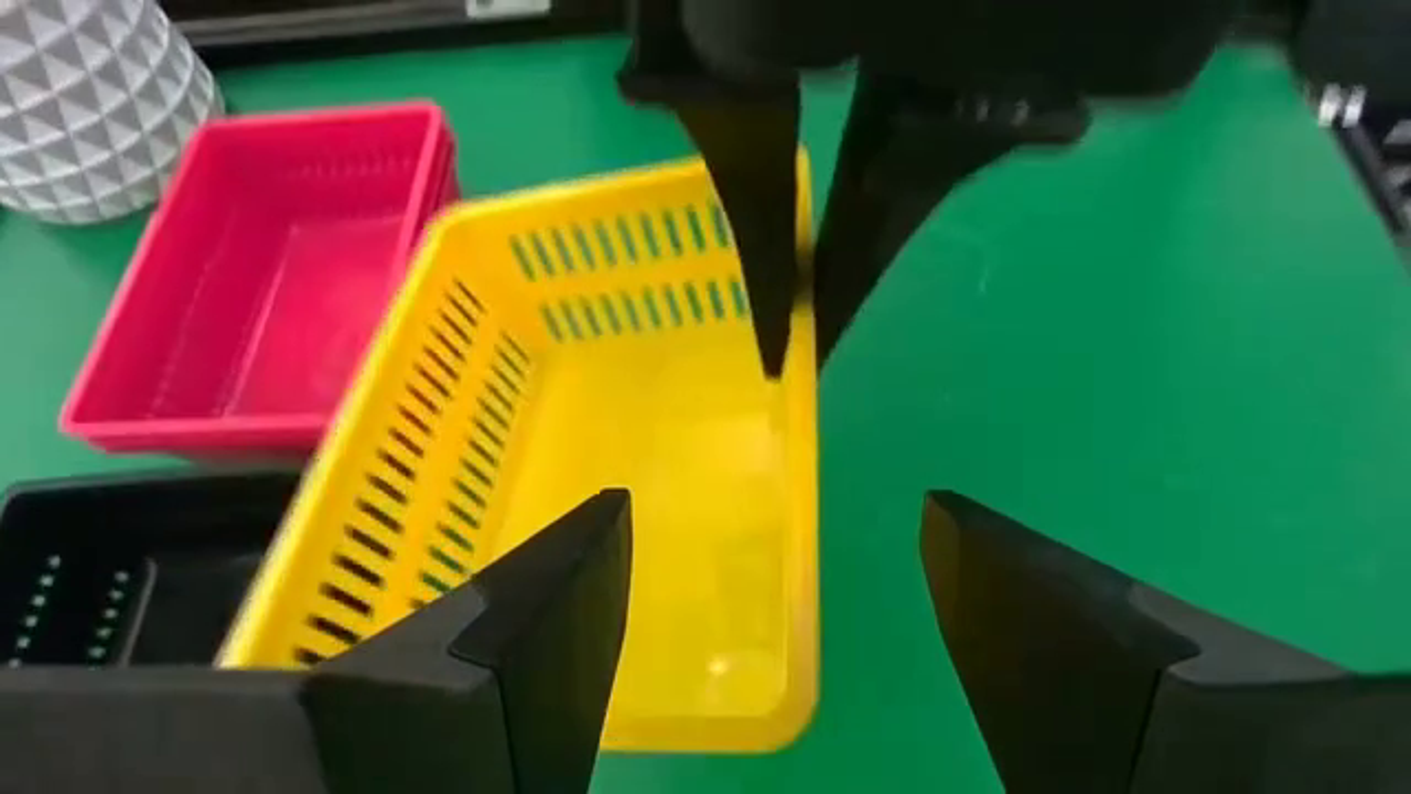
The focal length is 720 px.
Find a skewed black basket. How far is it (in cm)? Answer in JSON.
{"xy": [135, 548], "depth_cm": 26.9}
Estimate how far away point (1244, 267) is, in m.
0.304
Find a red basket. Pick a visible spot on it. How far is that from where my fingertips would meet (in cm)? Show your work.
Where the fingertips would meet: pixel (777, 529), depth ≈ 11.0 cm
Red basket: pixel (305, 195), depth ≈ 32.5 cm
Forward = object depth − fingertip depth = 32.5 − 11.0 = 21.5 cm
Right of the fingertips ≈ -19.7 cm
Down from the fingertips ≈ -11.5 cm
Distance = √(forward² + right² + down²) = √(21.5² + (-19.7)² + (-11.5)²) = 31.3 cm
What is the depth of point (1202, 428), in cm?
27.4
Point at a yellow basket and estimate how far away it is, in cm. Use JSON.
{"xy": [561, 382], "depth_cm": 23.3}
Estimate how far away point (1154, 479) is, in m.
0.267
